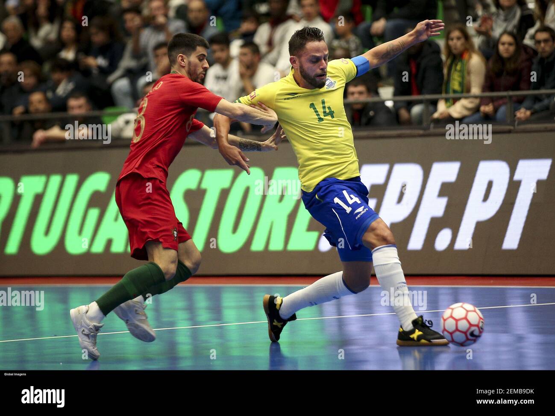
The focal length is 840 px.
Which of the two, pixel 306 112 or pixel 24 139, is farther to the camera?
pixel 24 139

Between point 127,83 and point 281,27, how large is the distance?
3177 millimetres

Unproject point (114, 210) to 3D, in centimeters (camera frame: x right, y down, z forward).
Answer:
(-276, 4, 1420)

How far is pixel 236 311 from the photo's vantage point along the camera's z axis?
32.2ft

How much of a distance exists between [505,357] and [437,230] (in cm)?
621

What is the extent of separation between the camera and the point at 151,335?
7117 millimetres

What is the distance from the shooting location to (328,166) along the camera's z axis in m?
7.32

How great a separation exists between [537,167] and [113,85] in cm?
832

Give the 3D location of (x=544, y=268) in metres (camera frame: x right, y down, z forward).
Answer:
(3.82, 0.87, 11.96)

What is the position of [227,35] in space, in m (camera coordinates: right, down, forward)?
(-0.93, -3.22, 15.66)

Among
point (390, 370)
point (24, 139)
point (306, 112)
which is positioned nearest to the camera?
point (390, 370)

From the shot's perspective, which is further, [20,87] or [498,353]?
[20,87]

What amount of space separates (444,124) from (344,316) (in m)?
4.93

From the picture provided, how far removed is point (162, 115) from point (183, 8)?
1065 centimetres

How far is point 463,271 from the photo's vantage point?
1240 centimetres

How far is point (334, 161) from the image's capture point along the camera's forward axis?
289 inches

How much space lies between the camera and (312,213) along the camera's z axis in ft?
24.5

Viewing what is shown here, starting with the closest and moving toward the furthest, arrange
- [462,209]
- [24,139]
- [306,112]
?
[306,112] < [462,209] < [24,139]

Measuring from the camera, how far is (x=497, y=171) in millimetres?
12296

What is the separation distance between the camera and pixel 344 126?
296 inches

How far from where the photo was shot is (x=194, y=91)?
697cm

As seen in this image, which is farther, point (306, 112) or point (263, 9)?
point (263, 9)

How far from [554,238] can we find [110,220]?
716 centimetres
